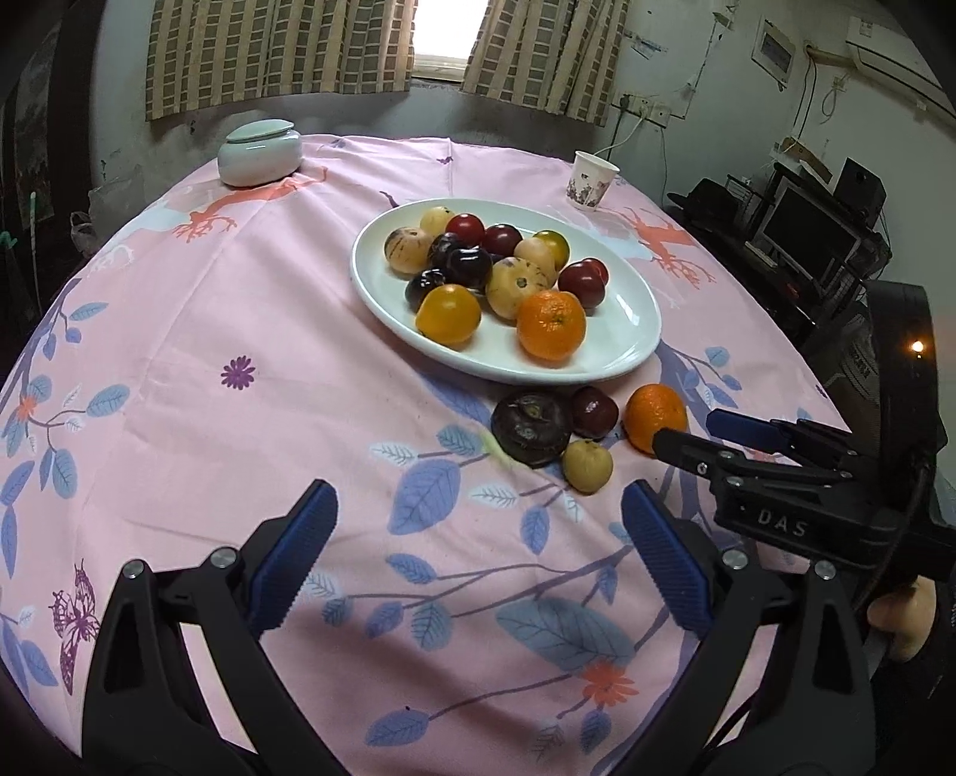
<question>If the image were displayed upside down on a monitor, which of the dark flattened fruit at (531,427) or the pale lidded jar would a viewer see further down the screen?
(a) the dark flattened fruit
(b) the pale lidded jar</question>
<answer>(b) the pale lidded jar</answer>
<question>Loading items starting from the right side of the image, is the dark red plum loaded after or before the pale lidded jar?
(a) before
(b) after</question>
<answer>(a) before</answer>
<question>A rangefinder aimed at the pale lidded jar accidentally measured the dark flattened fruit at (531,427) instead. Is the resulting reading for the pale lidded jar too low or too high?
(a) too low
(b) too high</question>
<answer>(a) too low</answer>
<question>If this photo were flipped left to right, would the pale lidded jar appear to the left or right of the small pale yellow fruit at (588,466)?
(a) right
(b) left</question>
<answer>(a) right</answer>
